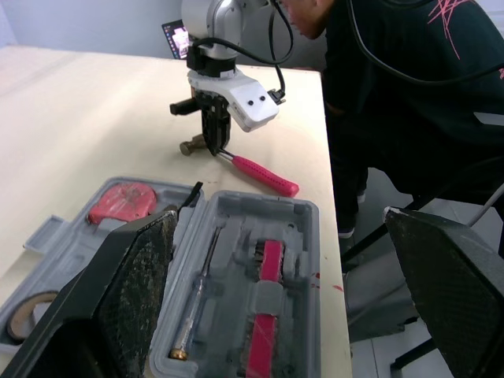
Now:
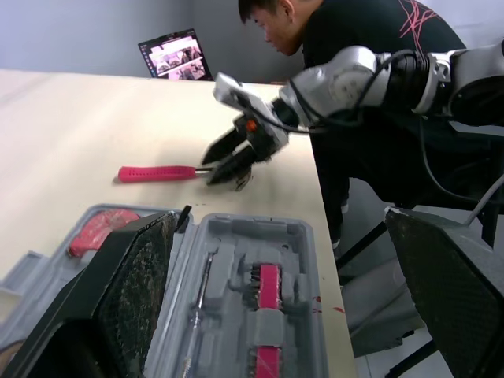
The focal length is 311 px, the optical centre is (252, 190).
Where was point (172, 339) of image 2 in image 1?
[176, 301]
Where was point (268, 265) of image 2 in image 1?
[272, 241]
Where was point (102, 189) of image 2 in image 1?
[121, 162]
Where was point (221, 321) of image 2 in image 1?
[224, 290]
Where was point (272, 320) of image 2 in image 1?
[272, 292]
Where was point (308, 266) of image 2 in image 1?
[311, 244]
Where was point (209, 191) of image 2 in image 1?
[222, 169]
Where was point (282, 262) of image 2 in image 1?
[286, 240]
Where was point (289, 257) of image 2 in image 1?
[293, 235]
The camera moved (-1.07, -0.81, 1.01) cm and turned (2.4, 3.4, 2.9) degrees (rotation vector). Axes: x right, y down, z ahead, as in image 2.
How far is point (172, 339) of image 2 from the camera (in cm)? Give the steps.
In image 1: (176, 301)
Lens distortion: small
With the camera's turn undone = (176, 301) rotated by (-2.4, -3.4, -2.9) degrees = (161, 322)
Shift in y = 322 - 339 = -17 px
Pixels from centre = 322 - 190 = 132 px
Depth = (focal length * move down - pixels from centre * move ahead) / shift = (311 * (-0.81) - 132 * 1.01) / (-17) = (-251.91 - 133.32) / (-17) = -385.23 / (-17) = 22.7 cm
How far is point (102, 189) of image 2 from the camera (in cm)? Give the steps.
In image 1: (121, 162)
Lens distortion: small
With the camera's turn undone = (121, 162) rotated by (-2.4, -3.4, -2.9) degrees = (98, 182)
Shift in y = 182 - 189 = -7 px, too small to triangulate
Depth by eye ≈ 38.8 cm
